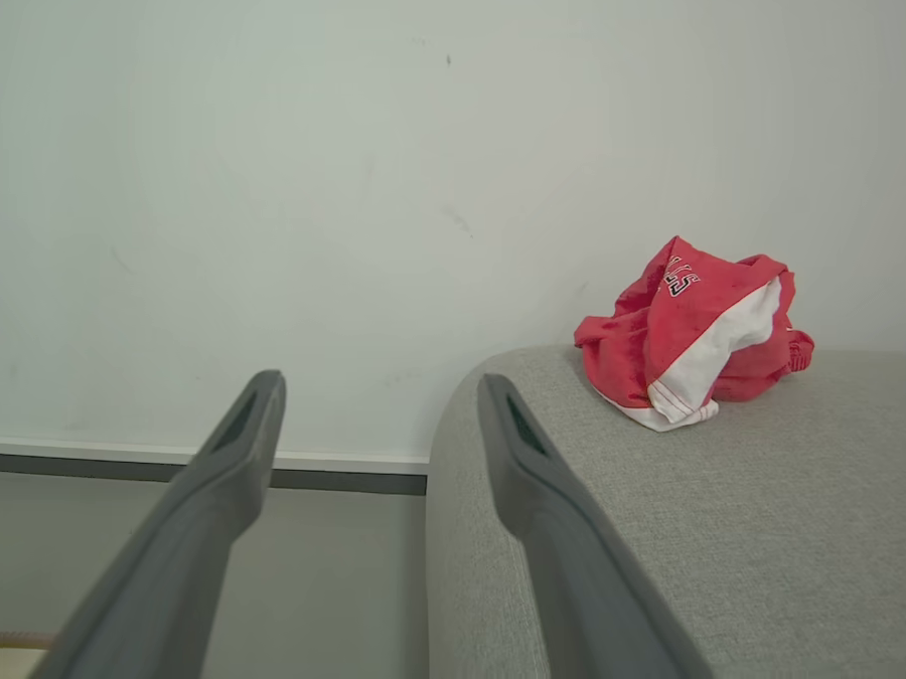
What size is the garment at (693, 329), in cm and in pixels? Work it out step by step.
Actual size ~ 16.3 cm
Edge pixels: (594, 387), (792, 272)
Apparent size = sqrt((792 - 594)**2 + (387 - 272)**2) = 229 px
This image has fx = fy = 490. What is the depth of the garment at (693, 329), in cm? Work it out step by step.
Depth = focal length * actual size / apparent size = 490 * 16.3 / 229 = 34.9 cm
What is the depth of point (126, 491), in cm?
76.5
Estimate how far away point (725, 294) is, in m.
0.334
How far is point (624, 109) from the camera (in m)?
0.506
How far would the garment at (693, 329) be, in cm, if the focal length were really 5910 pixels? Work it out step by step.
Depth = focal length * actual size / apparent size = 5910 * 16.3 / 229 = 420.7 cm
